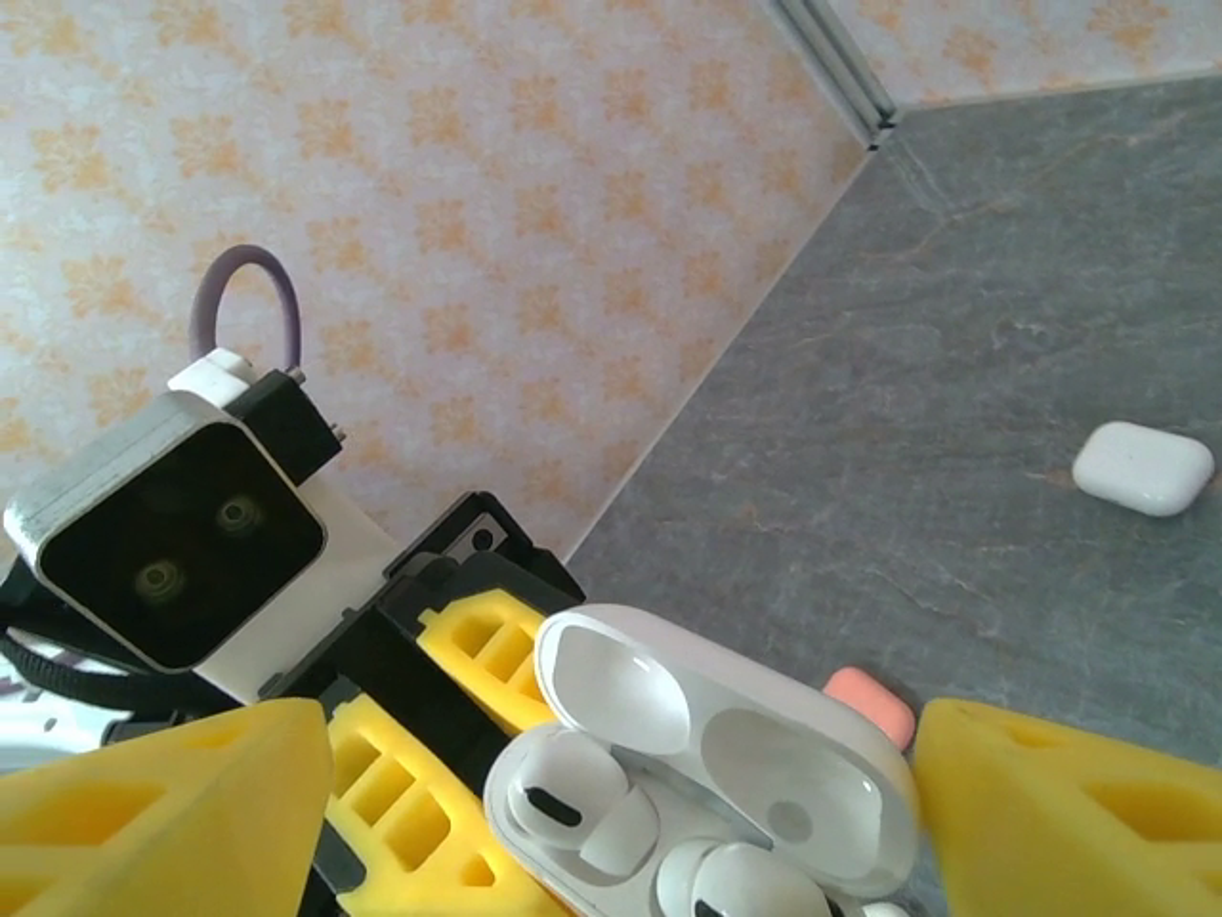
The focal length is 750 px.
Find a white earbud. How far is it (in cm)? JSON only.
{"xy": [575, 801], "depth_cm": 10.2}
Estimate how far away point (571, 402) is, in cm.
80.6
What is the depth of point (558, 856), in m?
0.105
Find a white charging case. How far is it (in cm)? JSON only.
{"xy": [739, 753], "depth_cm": 10.0}
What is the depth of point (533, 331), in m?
0.763
